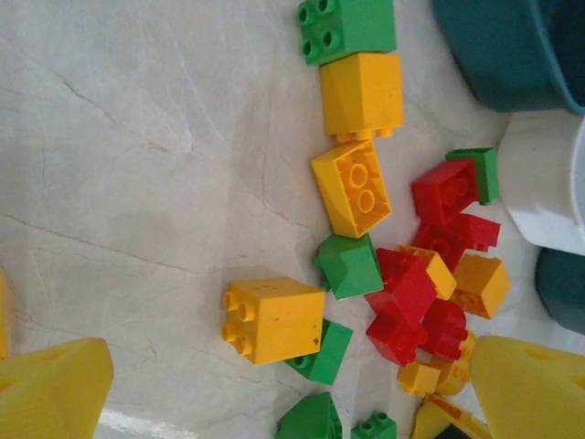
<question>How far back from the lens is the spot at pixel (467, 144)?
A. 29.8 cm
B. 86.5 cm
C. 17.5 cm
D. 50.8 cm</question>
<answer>A</answer>
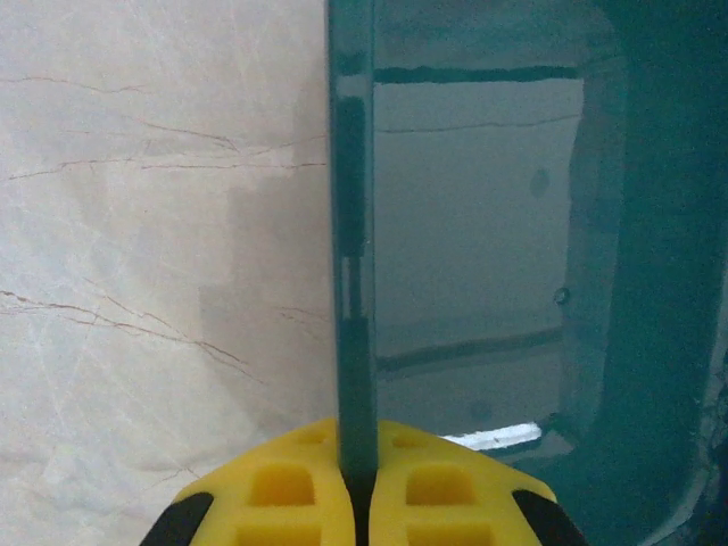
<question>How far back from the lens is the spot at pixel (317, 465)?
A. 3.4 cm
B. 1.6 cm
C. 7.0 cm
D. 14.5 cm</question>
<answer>C</answer>
